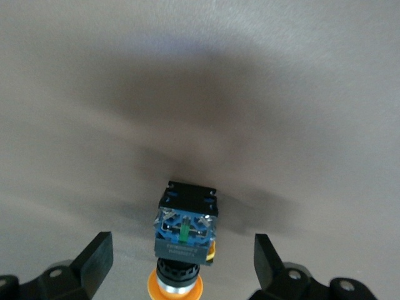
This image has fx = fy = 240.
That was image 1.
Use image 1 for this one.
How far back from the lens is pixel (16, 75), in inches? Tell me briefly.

About 5.4 inches.

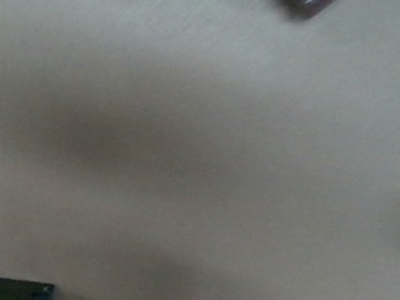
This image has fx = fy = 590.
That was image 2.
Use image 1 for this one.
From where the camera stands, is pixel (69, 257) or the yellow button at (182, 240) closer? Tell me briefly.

Looks like the yellow button at (182, 240).

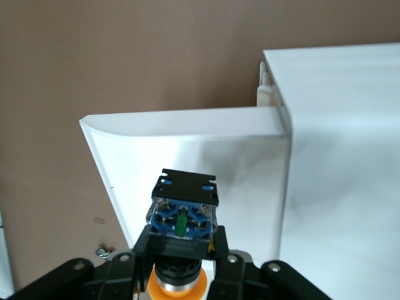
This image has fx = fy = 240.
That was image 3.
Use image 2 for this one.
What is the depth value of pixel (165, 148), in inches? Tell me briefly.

The depth is 9.5 inches.

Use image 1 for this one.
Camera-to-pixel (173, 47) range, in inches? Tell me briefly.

Roughly 5.0 inches.

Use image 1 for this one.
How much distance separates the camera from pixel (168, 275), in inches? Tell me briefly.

6.0 inches or so.

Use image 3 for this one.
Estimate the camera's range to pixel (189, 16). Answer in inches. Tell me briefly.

Depth: 14.9 inches.

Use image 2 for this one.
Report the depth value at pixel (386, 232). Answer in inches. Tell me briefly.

That's 10.1 inches.

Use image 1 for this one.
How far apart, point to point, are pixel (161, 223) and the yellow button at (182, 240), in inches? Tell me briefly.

Close to 0.6 inches.

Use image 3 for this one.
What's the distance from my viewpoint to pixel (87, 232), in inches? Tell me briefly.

It's 27.1 inches away.

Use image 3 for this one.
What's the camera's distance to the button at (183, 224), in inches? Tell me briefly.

Depth: 4.9 inches.

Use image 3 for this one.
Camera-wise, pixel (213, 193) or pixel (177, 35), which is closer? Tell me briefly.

Pixel (213, 193) is nearer the lens.

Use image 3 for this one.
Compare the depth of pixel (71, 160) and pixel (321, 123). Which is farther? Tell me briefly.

It would be pixel (71, 160).

